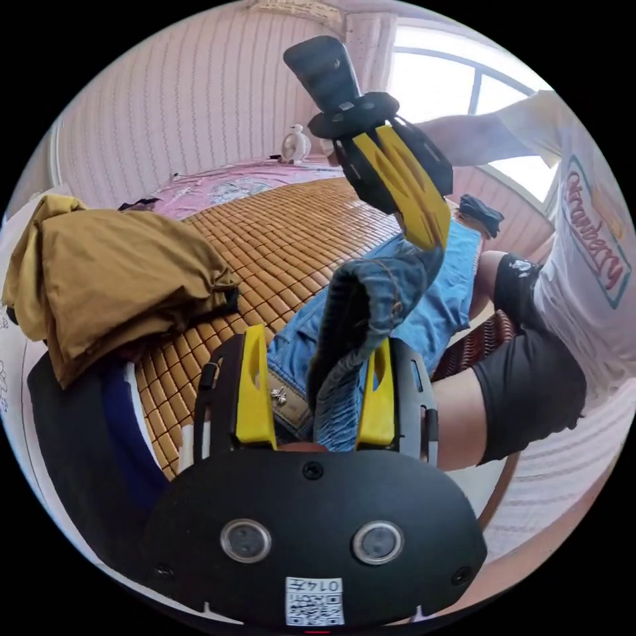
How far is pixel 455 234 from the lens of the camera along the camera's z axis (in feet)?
1.745

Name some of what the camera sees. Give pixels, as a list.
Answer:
- bamboo mat (291,232)
- person (583,265)
- small white fan (296,142)
- light blue jeans (437,299)
- dark navy garment (86,424)
